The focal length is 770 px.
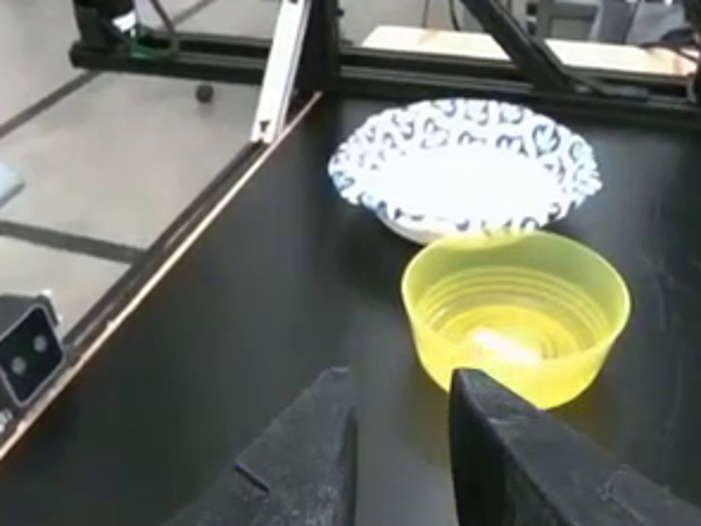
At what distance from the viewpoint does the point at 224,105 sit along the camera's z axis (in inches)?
123.51

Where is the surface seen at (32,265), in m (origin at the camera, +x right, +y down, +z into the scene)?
(-0.923, 0.008, 2.240)

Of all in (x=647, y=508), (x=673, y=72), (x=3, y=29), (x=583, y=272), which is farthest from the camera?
(x=3, y=29)

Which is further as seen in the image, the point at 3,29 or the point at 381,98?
the point at 3,29

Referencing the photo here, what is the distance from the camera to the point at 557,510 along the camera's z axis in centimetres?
7.0

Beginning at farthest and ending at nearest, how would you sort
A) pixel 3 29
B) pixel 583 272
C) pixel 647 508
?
pixel 3 29 → pixel 583 272 → pixel 647 508

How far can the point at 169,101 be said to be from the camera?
3.204 meters

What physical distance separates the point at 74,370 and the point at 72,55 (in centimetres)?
52.0

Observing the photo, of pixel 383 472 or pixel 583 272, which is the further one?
pixel 583 272

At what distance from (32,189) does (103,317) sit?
2340 millimetres

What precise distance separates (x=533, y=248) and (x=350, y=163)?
154mm

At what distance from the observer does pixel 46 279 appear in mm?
2166

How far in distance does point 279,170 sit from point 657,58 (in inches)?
15.99

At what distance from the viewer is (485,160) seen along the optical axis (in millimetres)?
603

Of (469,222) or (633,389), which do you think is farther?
(469,222)

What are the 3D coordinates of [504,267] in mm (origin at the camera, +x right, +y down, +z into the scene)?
(93, 3, 470)

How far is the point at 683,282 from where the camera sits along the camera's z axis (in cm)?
48.9

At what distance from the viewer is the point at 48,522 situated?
1.170 ft

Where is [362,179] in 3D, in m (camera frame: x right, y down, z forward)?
(0.008, -0.057, 0.542)

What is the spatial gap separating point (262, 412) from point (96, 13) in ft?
1.902

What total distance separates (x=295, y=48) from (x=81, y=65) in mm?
286

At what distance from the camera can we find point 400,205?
0.495 m

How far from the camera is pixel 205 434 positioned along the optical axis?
1.312 feet
